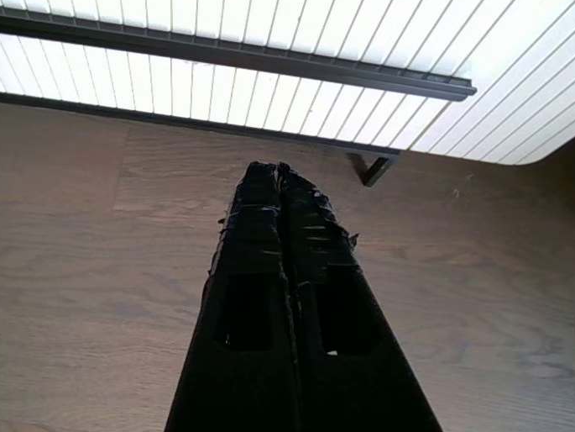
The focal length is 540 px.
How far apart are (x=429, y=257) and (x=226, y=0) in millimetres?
464

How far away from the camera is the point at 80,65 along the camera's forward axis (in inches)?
20.78

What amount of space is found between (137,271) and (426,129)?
382 millimetres

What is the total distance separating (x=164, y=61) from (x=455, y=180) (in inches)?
18.58

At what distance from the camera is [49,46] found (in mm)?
502

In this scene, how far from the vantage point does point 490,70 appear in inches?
19.94

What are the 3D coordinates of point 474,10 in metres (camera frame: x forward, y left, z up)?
(0.437, -0.144, 0.160)

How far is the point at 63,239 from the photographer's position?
0.664 metres

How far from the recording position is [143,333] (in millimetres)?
643

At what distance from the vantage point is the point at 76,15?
18.01 inches

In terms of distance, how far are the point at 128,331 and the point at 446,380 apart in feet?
1.334

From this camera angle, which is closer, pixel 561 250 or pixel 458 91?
pixel 458 91

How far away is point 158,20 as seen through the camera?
1.505 ft

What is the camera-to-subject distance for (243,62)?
0.490 metres

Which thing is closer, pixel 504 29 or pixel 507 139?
pixel 504 29

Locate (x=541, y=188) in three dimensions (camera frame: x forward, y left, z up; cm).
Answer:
(83.1, -36.8, 4.0)

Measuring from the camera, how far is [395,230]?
75.8cm

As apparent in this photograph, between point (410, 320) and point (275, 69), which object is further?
point (410, 320)

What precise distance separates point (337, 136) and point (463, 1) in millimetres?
237

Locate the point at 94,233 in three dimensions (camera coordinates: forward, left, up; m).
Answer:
(0.673, 0.249, -0.022)

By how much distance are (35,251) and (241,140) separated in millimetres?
312
